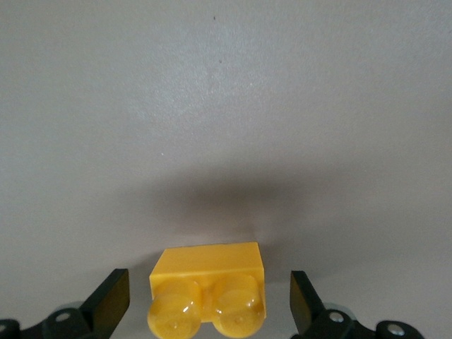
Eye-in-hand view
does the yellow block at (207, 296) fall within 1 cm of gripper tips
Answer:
no
